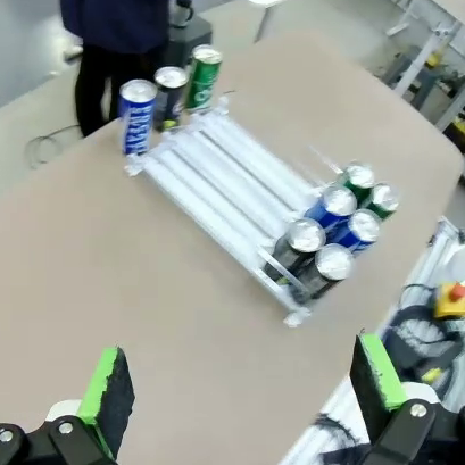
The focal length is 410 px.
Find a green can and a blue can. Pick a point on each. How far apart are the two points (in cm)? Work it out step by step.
Green can: at (358, 179), depth ≈ 59.1 cm
Blue can: at (335, 205), depth ≈ 55.9 cm
Gap in the image plane ≈ 6.4 cm
Depth gap = 59.1 − 55.9 = 3.2 cm
Straight-line distance = √(gap in the image plane² + depth gap²) = √(6.4² + 3.2²) = 7.2 cm
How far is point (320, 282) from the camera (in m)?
0.549
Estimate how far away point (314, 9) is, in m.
2.889
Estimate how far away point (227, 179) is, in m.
0.710
